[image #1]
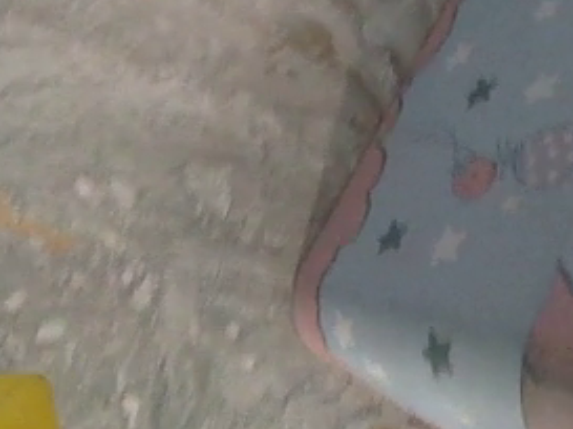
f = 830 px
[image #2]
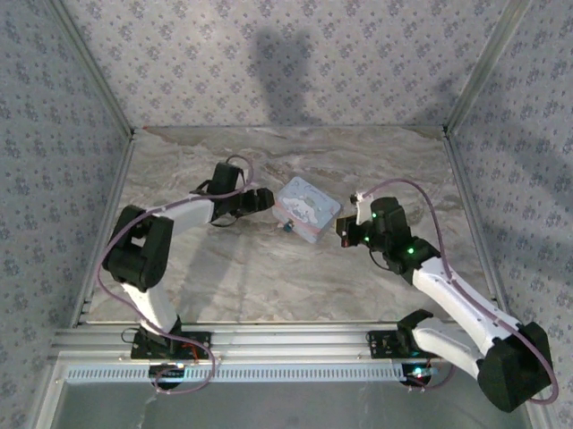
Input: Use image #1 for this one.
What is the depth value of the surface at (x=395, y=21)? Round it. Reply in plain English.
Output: Roughly 16 centimetres.
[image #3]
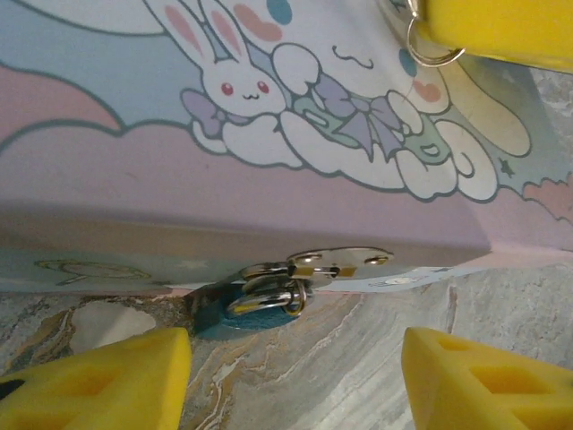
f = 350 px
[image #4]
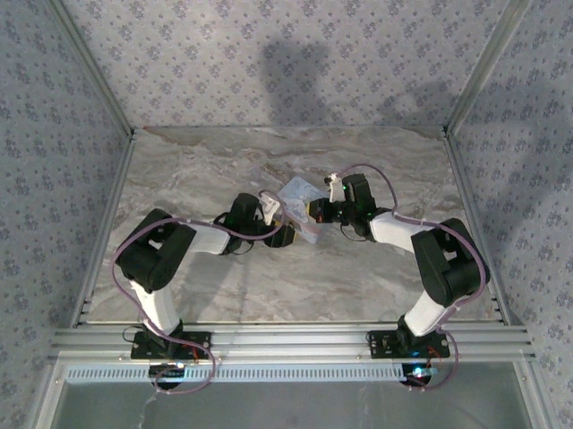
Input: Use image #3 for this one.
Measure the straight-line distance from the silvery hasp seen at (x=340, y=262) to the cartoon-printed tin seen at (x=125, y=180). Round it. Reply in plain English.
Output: About 4 centimetres apart.
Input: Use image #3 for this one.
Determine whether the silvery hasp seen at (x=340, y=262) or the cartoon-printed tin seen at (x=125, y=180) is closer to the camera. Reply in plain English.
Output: Pretty sure it's the cartoon-printed tin.
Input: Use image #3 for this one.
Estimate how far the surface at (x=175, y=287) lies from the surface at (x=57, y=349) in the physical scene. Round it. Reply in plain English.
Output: About 3 centimetres.
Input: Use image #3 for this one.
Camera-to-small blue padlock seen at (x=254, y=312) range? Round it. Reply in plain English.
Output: About 9 centimetres.
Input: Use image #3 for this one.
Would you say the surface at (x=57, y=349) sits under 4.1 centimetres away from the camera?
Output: No.
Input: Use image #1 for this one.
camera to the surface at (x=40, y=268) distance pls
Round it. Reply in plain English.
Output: It's 13 centimetres away.
